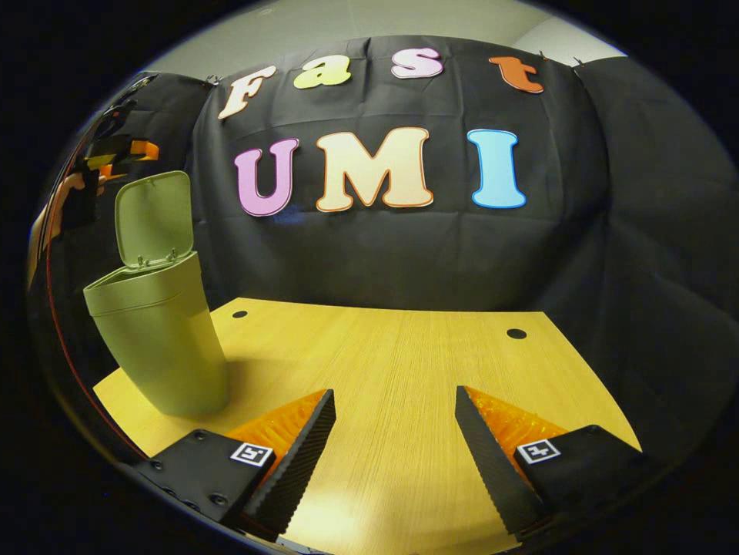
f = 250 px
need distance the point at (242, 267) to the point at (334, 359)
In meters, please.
Estimated: 0.614 m.
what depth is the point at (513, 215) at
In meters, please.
I'd estimate 0.633 m.
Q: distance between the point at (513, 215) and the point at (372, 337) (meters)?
Straight line: 0.553 m.
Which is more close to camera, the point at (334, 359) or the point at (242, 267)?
The point at (334, 359), it seems.
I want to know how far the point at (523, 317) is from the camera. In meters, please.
Roughly 0.666 m from the viewpoint.
